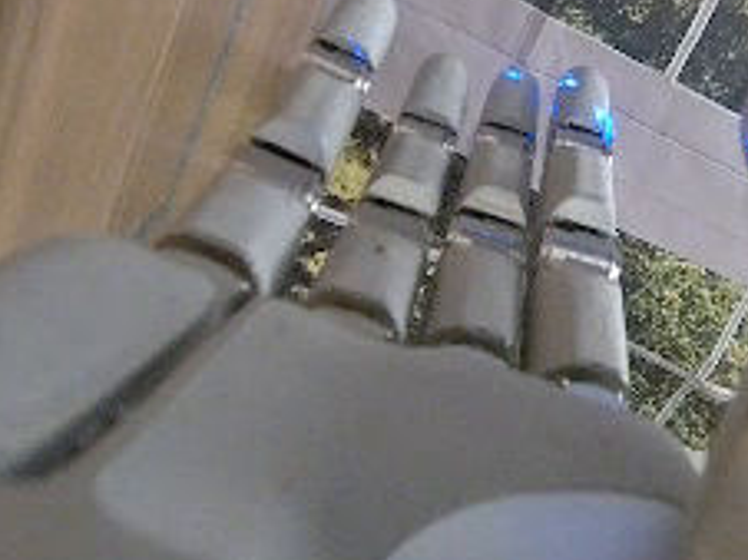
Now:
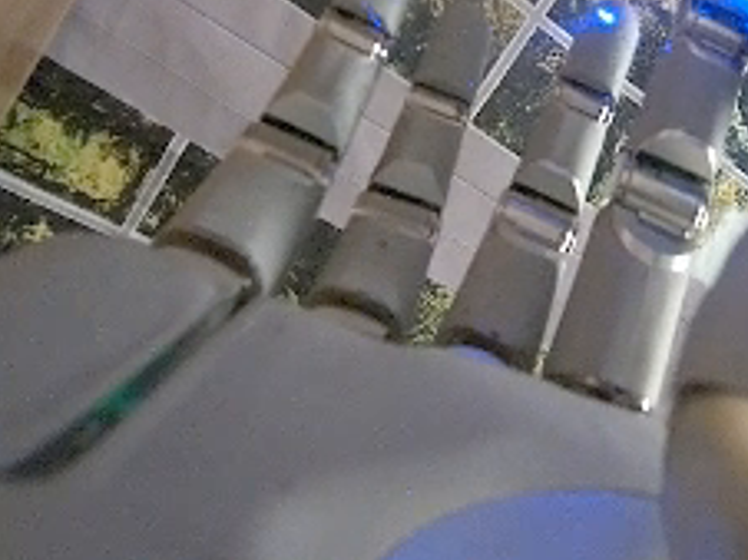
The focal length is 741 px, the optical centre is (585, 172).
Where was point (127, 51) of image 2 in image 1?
hidden
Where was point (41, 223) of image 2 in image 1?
hidden
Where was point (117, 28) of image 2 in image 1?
hidden
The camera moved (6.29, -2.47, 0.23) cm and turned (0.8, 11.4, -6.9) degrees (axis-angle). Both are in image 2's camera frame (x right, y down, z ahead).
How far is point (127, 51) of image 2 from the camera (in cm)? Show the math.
Match in image 1: hidden, so can't triangulate
Depth ≈ 61.8 cm
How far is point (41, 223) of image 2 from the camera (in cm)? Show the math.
Match in image 1: hidden, so can't triangulate
Depth ≈ 65.8 cm
